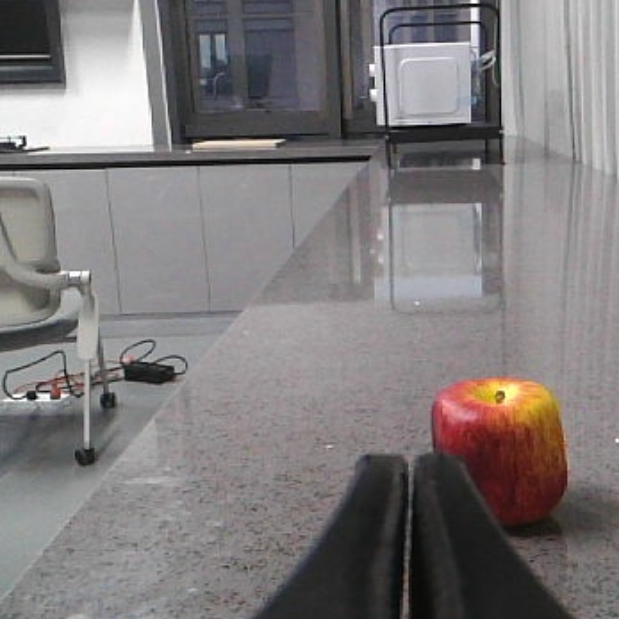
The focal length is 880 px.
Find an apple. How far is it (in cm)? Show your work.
Position in the image: (502, 446)
Edges: (492, 376), (507, 527)
Size in the image = sqrt((507 - 492)^2 + (527 - 376)^2) = 152 px
Real size: about 7.7 cm
Distance from the camera = focal length * real size / size in the image = 880 * 7.7 / 152 = 44.6 cm
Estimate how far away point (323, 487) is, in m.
0.491
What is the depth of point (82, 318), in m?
2.705
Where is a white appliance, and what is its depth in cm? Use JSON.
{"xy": [423, 81], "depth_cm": 287.2}
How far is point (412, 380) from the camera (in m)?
0.674
